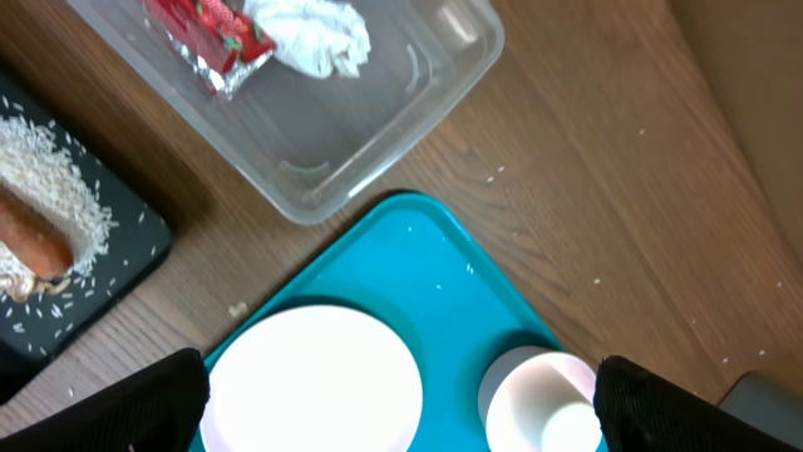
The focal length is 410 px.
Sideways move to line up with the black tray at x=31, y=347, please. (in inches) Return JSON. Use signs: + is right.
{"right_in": -11.1}
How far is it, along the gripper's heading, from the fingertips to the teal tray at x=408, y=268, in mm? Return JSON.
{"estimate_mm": 248}
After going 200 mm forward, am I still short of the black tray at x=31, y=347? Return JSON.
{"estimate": false}
